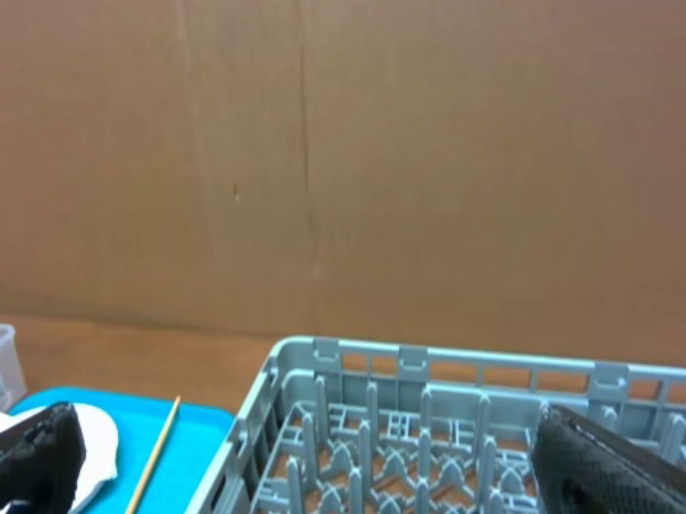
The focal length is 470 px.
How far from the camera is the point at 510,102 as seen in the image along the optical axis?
535 millimetres

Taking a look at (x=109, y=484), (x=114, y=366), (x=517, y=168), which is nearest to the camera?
(x=109, y=484)

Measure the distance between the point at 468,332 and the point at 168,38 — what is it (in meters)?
0.546

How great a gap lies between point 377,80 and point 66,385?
0.575m

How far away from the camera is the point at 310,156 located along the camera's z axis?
59.8 centimetres

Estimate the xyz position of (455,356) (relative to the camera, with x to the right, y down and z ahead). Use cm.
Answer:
(11.5, 10.2, 49.9)

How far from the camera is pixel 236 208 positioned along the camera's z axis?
0.647 meters

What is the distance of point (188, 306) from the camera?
0.735 meters

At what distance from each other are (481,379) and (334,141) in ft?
1.053

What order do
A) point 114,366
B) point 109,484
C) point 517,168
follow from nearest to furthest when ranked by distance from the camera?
point 109,484
point 517,168
point 114,366

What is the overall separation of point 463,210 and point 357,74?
20.7 cm

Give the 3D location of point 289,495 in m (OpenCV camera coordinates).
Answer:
(-0.046, 0.203, 0.399)

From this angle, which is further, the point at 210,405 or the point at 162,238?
the point at 162,238

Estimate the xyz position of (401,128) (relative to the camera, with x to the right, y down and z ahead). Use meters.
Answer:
(0.068, -0.152, 0.566)

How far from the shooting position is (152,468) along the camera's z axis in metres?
0.478

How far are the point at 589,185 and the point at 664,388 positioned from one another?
0.736ft

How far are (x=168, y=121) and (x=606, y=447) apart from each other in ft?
2.090

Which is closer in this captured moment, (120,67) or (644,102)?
(644,102)

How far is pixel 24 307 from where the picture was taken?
81.6cm

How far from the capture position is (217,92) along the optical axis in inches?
23.02

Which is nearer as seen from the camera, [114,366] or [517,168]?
[517,168]

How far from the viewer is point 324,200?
62.0cm

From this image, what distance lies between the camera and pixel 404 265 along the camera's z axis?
639mm
